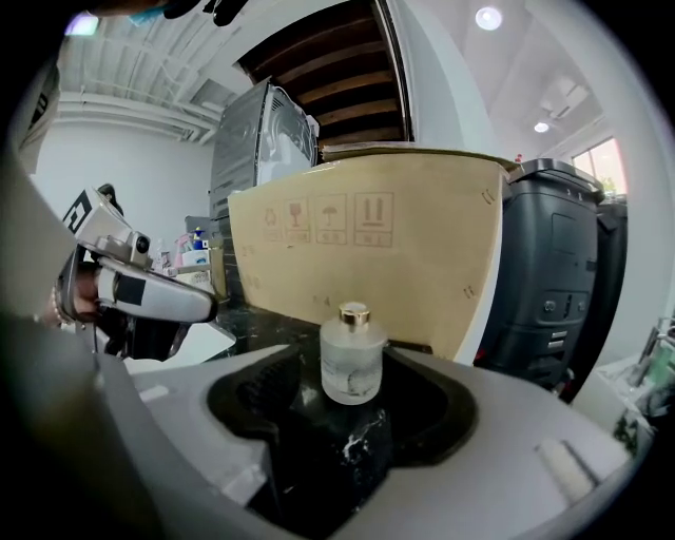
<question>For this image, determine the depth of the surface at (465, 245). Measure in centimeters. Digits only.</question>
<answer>16.8</answer>
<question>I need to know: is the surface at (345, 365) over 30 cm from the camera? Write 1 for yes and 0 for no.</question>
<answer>0</answer>
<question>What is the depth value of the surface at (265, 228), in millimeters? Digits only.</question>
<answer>286</answer>
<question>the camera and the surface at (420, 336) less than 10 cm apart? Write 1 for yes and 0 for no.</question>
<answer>0</answer>
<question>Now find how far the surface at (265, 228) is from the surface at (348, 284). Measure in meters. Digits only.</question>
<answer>0.191</answer>
